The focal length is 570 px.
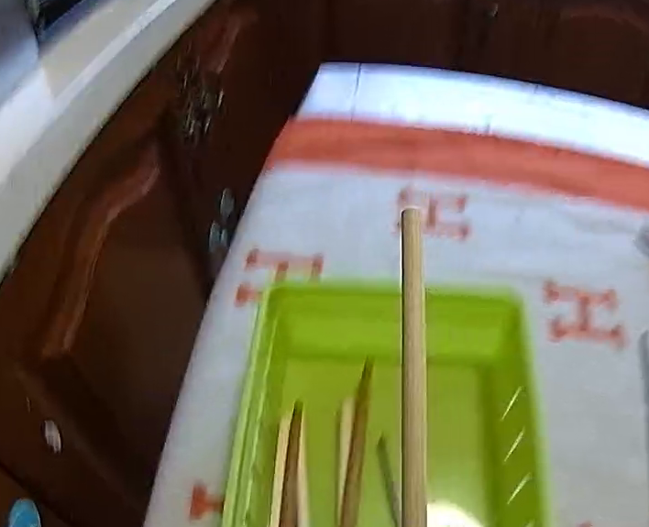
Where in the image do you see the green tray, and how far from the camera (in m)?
[522,379], 0.226 m

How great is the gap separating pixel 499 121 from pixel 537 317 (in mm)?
222

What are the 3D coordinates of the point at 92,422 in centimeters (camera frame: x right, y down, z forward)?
(-18.4, 11.2, 40.1)

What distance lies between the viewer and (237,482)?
0.193 m

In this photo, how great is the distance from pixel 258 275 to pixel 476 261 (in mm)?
129

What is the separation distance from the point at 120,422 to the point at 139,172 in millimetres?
217

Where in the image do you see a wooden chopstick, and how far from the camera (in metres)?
[413,379], 0.146 metres

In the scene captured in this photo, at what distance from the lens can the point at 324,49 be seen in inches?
36.96

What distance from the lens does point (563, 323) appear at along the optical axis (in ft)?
0.969

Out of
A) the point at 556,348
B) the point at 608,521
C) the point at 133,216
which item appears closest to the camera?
the point at 608,521

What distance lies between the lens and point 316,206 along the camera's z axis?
1.216ft

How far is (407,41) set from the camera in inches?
35.56

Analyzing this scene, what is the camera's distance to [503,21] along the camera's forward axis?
2.780 feet

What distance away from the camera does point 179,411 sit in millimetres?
267

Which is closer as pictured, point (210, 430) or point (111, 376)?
point (210, 430)

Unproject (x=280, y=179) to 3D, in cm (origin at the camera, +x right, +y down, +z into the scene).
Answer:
(-3.2, -6.0, 39.3)

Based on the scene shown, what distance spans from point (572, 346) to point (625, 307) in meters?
0.054

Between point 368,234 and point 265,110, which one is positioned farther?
point 265,110

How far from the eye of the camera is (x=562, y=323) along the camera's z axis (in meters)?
0.296
